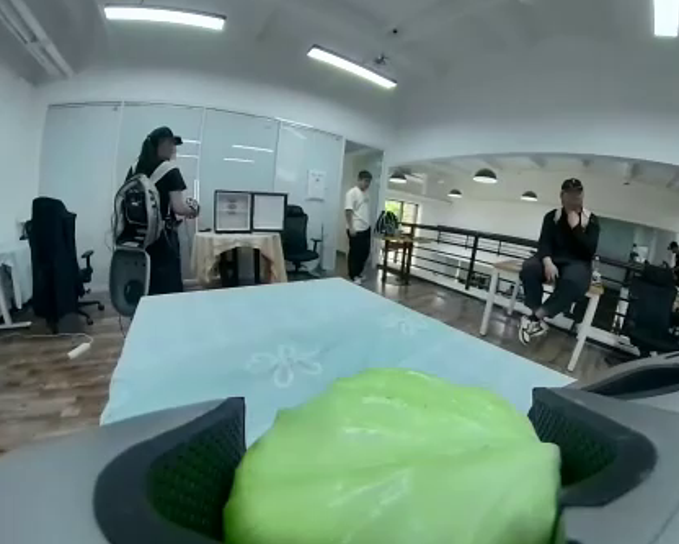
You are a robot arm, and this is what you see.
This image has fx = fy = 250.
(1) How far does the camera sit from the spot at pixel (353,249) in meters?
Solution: 3.53
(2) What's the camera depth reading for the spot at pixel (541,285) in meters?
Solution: 1.53
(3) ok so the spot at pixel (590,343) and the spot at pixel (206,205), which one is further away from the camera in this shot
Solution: spot at pixel (206,205)
